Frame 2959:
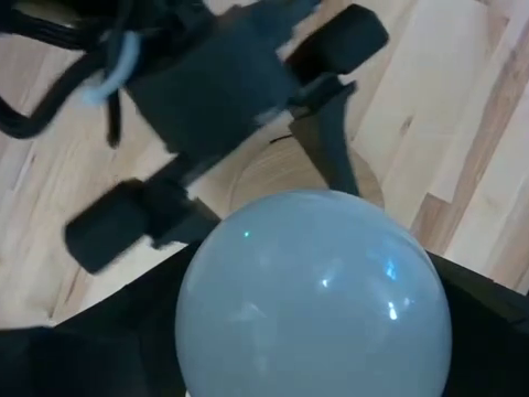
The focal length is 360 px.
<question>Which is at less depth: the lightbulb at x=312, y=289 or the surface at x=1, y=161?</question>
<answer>lightbulb at x=312, y=289</answer>
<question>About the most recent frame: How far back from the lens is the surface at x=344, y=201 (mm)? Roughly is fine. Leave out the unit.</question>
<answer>83</answer>
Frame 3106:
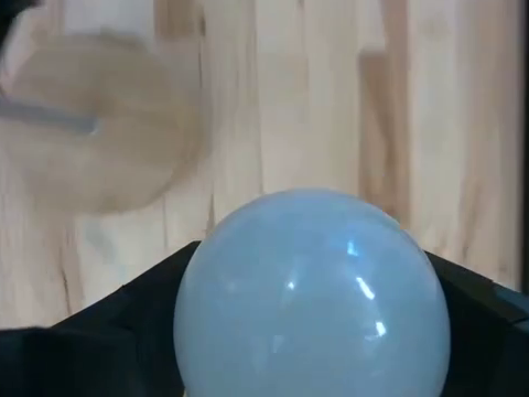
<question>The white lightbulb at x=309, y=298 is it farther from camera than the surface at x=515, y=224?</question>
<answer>no</answer>
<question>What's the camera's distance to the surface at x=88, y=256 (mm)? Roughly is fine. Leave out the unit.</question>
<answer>351</answer>
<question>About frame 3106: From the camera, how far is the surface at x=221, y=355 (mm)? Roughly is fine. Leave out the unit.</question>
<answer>75</answer>
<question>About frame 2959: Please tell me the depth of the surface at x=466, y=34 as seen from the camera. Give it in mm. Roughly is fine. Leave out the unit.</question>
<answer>350</answer>
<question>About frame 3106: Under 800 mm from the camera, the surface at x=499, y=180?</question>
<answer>yes</answer>
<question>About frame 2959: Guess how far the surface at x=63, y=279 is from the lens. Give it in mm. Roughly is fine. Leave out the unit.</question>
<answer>362</answer>
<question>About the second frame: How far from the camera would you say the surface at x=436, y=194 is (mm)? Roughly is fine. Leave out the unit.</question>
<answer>338</answer>
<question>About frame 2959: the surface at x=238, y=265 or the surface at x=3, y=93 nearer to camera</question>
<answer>surface at x=238, y=265</answer>
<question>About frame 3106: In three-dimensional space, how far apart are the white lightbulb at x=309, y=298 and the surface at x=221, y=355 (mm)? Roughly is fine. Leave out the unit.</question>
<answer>22</answer>
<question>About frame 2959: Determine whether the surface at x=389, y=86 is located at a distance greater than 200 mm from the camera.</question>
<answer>yes</answer>
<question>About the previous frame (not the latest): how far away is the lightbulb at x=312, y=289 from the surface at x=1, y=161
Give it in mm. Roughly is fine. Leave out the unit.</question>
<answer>384</answer>
